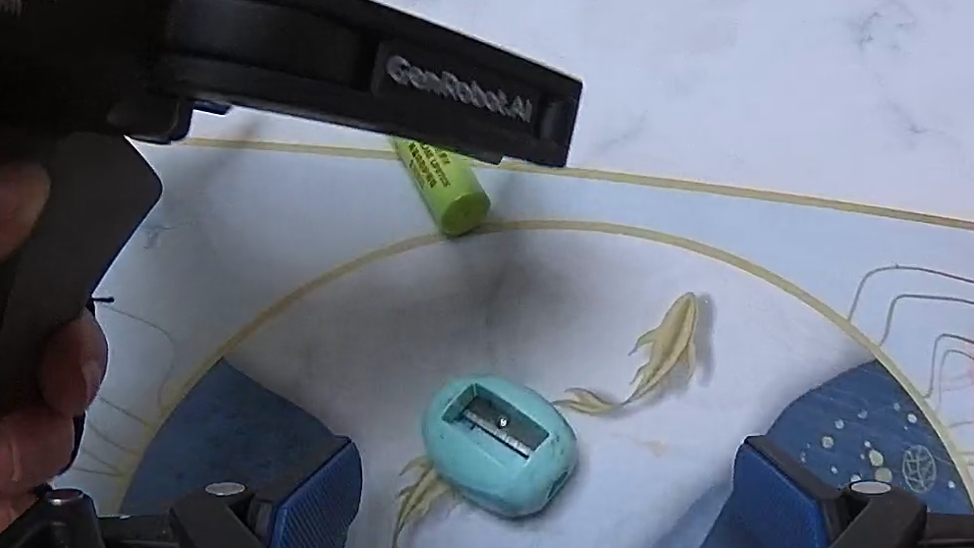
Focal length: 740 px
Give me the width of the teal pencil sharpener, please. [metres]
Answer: 0.038 metres
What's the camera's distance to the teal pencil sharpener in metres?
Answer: 0.171 metres
